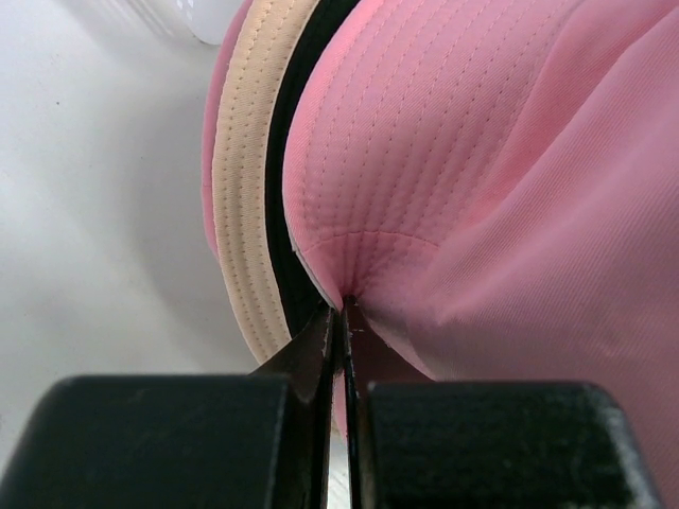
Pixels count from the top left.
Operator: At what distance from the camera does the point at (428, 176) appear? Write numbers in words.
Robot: Fifteen centimetres
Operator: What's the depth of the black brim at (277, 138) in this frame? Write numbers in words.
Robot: Thirteen centimetres
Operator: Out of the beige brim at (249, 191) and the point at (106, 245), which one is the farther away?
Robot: The point at (106, 245)
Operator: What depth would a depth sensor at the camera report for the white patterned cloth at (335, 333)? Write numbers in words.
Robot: White patterned cloth not found
